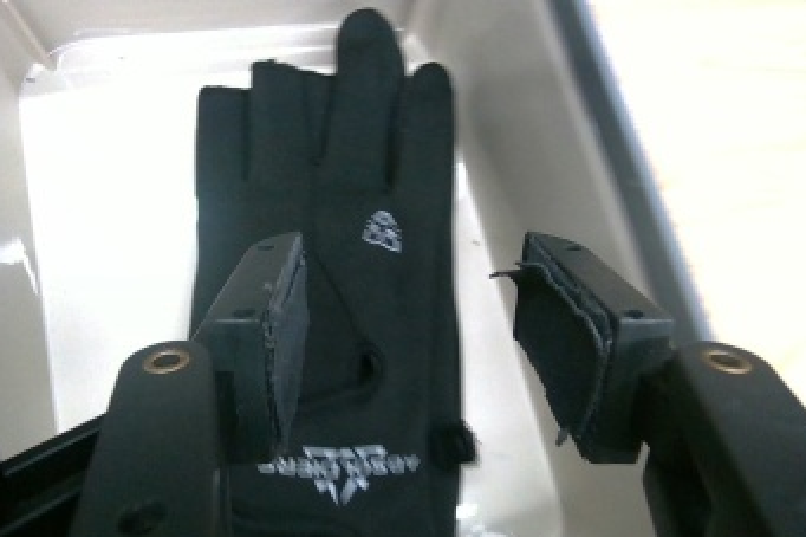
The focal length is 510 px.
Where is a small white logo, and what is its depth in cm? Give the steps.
Pixel: (332, 467)
Edges: (338, 449), (340, 505)
Size in pixels = √((340 - 338)² + (505 - 449)²) = 56 px
True size ≈ 1.8 cm
Distance = focal length × true size / size in pixels = 510 × 1.8 / 56 = 16.4 cm
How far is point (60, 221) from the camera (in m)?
0.185
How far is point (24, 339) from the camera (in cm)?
16.8
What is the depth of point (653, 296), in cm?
13.7
